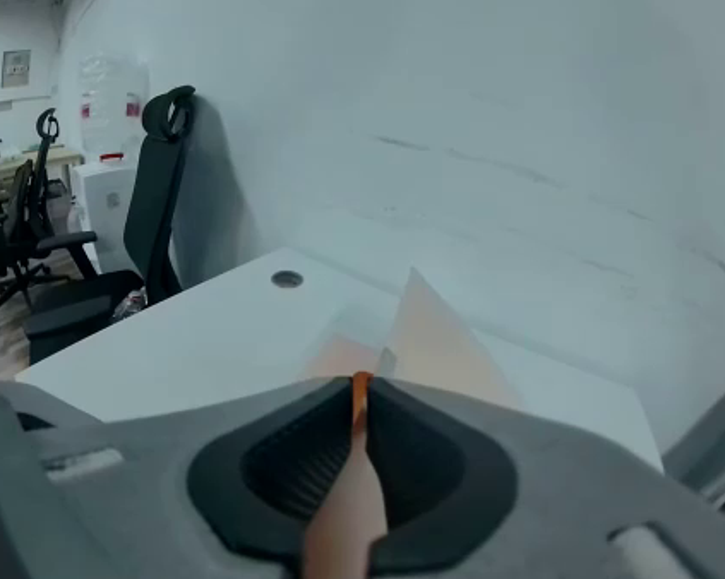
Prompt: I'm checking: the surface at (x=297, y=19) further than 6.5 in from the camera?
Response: yes

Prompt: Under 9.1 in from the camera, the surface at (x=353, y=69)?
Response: no

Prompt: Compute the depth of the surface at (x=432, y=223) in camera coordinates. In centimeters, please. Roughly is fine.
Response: I'd estimate 47 cm.

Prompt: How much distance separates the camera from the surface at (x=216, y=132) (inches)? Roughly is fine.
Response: 24 in, roughly.

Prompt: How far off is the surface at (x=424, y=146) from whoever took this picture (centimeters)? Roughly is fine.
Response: Its depth is about 41 cm.

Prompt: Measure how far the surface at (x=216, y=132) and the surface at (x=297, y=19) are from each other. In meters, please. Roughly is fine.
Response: Looks like 0.39 m.

